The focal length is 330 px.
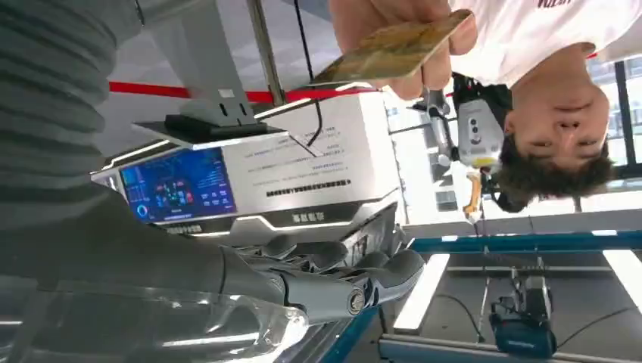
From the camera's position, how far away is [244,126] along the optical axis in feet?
3.965

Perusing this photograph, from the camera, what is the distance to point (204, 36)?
3.835ft

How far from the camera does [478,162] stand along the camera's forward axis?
5.486 feet

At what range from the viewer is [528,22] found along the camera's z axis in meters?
0.591

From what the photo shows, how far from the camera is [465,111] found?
1.667 m

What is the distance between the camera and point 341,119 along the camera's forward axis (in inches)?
220.00

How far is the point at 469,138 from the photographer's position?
168.4 cm

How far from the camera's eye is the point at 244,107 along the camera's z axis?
1242mm
